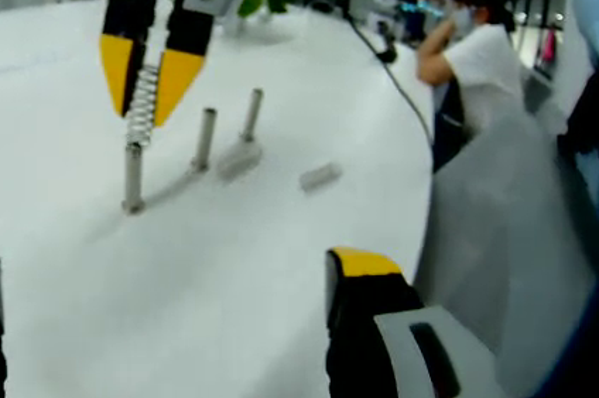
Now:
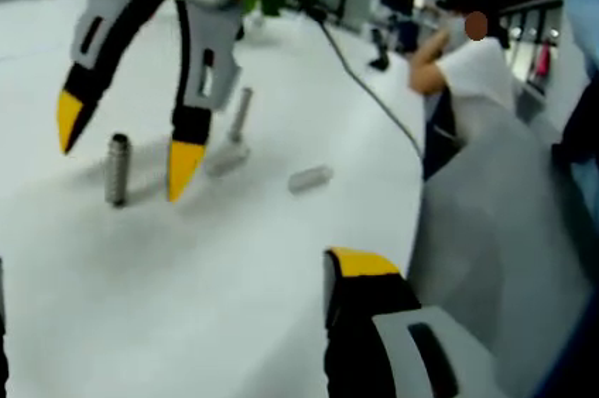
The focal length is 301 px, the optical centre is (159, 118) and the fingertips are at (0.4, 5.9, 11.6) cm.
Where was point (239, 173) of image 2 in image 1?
[251, 173]
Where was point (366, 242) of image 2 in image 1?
[373, 241]
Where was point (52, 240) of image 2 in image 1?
[66, 247]
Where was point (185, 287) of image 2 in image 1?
[197, 288]
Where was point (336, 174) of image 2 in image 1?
[347, 170]
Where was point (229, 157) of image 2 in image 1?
[242, 158]
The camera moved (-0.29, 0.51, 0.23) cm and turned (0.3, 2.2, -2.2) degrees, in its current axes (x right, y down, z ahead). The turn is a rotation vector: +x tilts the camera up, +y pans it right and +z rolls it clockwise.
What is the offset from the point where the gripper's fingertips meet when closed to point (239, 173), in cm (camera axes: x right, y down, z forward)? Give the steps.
Match in image 1: (251, 173)
Lens distortion: small
Without the rotation = (251, 173) rotated by (-0.3, -2.2, 2.2) degrees = (236, 177)
Parallax in y = 177 - 173 = 4 px, too small to triangulate
Depth ~ 26.4 cm
Right of the camera ~ 7.3 cm
Down from the camera ~ 5.0 cm
From the fingertips = (right, down, depth) - fingertips = (7.3, 5.0, 26.4) - (0.4, 5.9, 11.6) = (6.9, -0.9, 14.8) cm
Would closing now pinch that exact spot? no
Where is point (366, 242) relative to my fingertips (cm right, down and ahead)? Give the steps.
Match in image 1: (373, 241)
Lens distortion: too large to triangulate
Depth ~ 19.4 cm
Right of the camera ~ 17.5 cm
Down from the camera ~ 10.4 cm
From the fingertips = (right, down, depth) - fingertips = (17.5, 10.4, 19.4) - (0.4, 5.9, 11.6) = (17.1, 4.5, 7.8) cm
Would closing now pinch that exact spot? no
